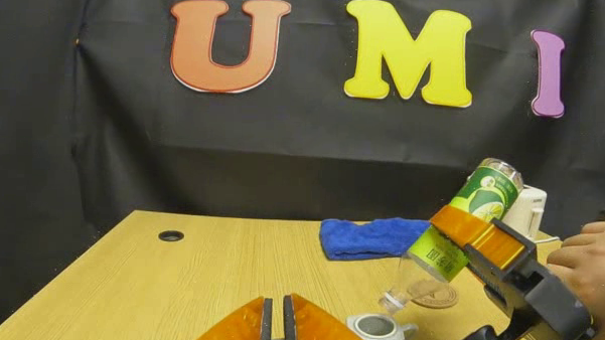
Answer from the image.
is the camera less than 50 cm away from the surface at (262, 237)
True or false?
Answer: false
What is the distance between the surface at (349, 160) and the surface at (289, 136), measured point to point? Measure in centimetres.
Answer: ~15.8 cm
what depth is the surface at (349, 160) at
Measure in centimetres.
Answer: ~76.5 cm
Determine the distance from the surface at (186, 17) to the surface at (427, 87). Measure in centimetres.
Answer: ~66.1 cm
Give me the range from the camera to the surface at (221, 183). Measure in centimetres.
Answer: ~77.0 cm
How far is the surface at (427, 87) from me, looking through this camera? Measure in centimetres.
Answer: ~75.2 cm
